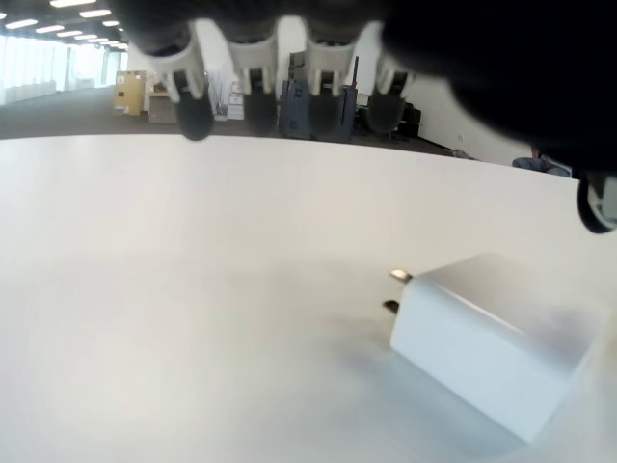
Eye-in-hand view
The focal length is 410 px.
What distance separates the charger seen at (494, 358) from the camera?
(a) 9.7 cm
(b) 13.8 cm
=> (a)
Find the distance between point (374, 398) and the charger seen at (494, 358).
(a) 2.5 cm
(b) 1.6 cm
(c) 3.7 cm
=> (c)
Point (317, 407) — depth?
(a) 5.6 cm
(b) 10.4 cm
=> (b)
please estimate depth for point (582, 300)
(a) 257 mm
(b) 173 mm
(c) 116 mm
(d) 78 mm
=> (c)
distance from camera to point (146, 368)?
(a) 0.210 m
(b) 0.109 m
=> (b)
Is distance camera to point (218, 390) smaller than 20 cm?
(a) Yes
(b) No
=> (a)
